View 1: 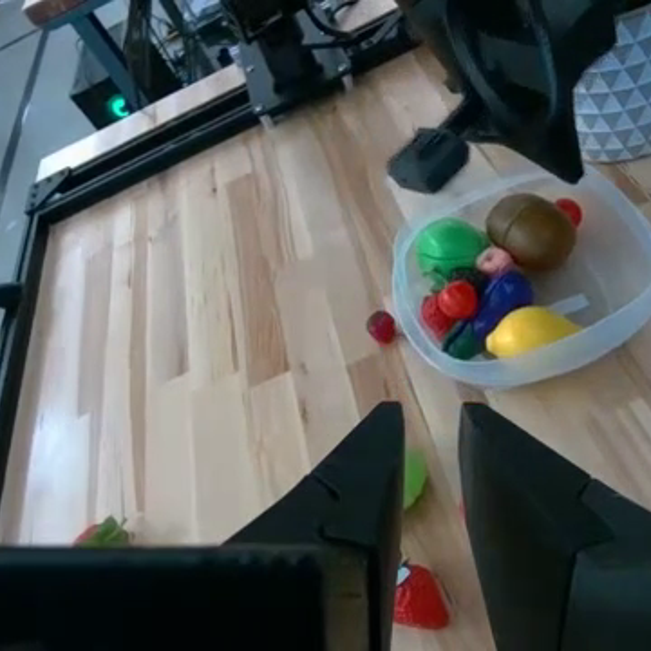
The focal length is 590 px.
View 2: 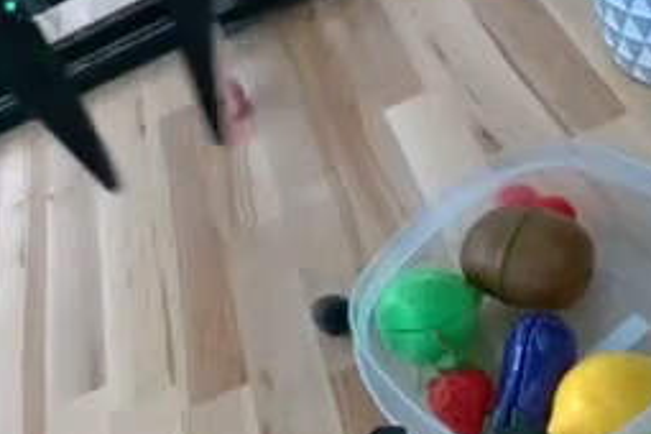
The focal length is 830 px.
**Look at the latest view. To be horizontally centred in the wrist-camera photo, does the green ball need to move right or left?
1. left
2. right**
1

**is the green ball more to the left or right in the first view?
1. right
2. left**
1

